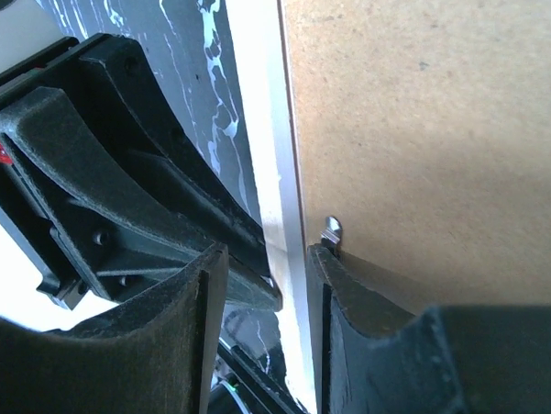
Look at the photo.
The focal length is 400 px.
the spot at pixel (96, 166) range from camera	5.5 in.
the spot at pixel (383, 144) camera depth	4.1 in.
dist the spot at pixel (35, 256) to the spot at pixel (188, 345)	4.3 in.
